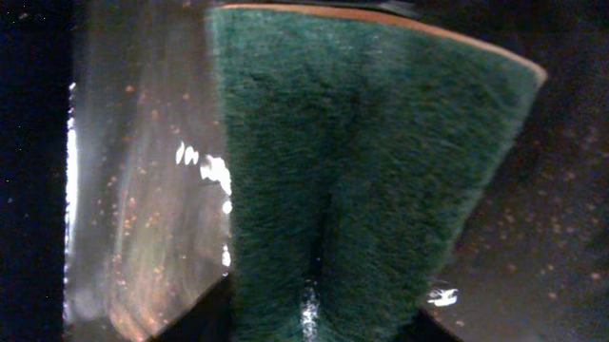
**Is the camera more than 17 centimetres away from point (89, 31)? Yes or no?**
no

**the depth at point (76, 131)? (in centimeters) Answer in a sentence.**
The z-distance from the camera to point (76, 131) is 9.4 centimetres.

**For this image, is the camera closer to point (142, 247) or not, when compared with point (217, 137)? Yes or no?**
no

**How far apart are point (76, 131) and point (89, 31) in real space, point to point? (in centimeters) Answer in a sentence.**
Taking depth into account, point (76, 131) and point (89, 31) are 3.1 centimetres apart.

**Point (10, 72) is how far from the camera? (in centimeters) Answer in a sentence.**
Measured from the camera, point (10, 72) is 7.4 centimetres away.

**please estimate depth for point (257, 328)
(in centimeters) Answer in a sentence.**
Seen from the camera, point (257, 328) lies at a depth of 7.9 centimetres.

